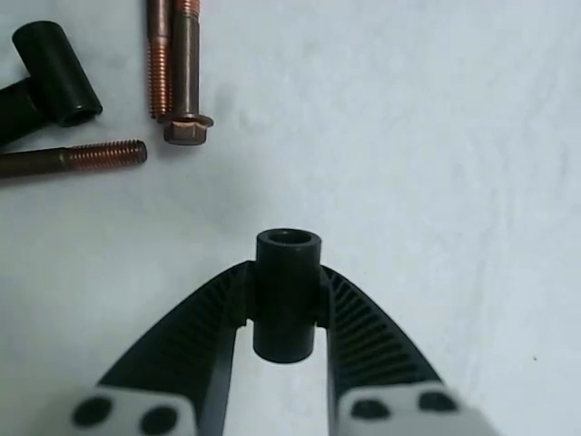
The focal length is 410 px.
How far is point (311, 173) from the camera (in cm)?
16.4
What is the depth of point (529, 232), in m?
0.166
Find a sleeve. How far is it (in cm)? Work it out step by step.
Position in the image: (286, 291)
Edge pixels: (286, 363), (290, 229)
Size in the image = √((290 - 286)² + (363 - 229)²) = 134 px
Physical size ≈ 4.2 cm
Depth = focal length × physical size / size in the image = 410 × 4.2 / 134 = 12.9 cm
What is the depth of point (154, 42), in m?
0.151
